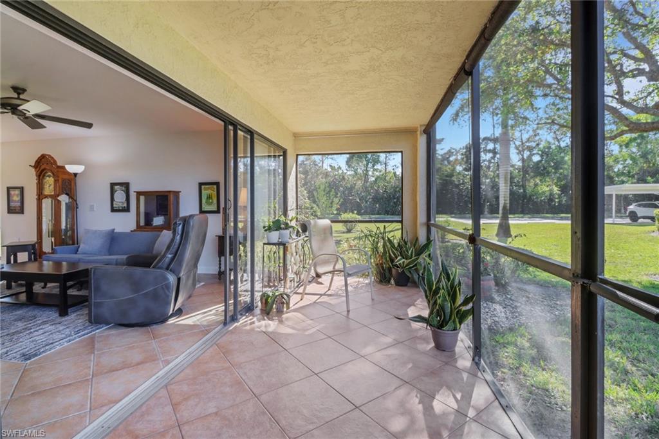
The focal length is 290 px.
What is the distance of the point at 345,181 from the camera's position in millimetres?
4977

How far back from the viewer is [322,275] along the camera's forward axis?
11.9ft

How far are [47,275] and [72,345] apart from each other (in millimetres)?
1208

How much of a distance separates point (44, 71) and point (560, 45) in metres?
4.08

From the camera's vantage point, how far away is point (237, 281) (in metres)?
2.93

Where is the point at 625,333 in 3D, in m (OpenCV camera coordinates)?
(0.91, 0.35, 0.88)

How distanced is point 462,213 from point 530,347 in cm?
149

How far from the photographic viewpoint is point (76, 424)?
1.52 m

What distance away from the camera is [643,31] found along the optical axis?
0.79 metres

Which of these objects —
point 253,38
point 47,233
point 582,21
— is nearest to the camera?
point 582,21

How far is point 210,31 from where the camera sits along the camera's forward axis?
6.51 ft

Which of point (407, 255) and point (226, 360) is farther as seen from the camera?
point (407, 255)

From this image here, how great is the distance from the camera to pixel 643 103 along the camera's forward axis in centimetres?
79

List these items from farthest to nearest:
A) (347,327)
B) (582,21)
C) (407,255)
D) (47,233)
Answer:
(47,233) → (407,255) → (347,327) → (582,21)

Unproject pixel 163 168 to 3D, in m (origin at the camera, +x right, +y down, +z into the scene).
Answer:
(-2.95, -0.91, 5.14)

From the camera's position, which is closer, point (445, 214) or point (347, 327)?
point (347, 327)

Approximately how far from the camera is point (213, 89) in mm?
2432

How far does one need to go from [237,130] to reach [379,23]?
1.67 m

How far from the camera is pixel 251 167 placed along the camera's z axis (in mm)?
3250

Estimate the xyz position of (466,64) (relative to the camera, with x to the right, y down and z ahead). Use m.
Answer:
(1.06, -1.19, 2.23)

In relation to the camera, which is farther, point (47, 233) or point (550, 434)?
point (47, 233)

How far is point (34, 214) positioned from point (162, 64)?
6.03m

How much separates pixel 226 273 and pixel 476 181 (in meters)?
2.33
